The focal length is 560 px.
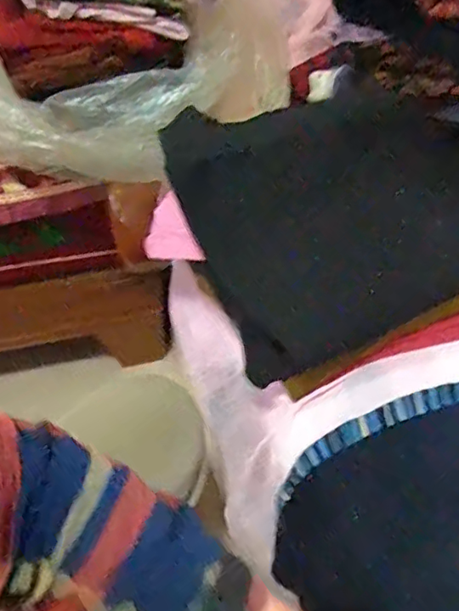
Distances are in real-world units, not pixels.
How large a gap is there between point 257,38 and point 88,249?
386 millimetres

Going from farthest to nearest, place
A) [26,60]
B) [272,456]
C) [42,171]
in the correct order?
[42,171]
[26,60]
[272,456]

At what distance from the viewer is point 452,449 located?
1.727 feet

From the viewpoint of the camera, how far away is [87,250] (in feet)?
2.796

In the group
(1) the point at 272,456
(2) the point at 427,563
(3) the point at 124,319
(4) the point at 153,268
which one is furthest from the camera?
(3) the point at 124,319

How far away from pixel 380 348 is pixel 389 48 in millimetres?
385

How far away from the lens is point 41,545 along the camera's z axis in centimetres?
29.2

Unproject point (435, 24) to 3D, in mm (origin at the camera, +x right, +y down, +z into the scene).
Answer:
(238, -327, 653)

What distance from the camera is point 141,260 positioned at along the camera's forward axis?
35.50 inches

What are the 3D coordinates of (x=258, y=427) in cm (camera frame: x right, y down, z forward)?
(3.1, 13.4, 62.4)

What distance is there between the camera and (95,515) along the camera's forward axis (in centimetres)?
30.8

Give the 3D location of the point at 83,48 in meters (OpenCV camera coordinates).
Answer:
(-0.181, -0.318, 0.679)

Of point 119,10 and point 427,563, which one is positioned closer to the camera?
point 427,563

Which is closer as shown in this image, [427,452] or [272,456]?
[427,452]

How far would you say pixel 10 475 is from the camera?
284mm

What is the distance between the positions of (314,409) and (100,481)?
301 millimetres

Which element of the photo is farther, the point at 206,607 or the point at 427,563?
the point at 427,563

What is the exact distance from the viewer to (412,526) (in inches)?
20.57

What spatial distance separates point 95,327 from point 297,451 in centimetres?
54.6

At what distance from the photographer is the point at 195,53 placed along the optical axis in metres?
0.728

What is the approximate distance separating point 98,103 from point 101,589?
57.3cm

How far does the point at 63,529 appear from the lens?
0.299 m

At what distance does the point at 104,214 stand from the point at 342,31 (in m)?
0.410
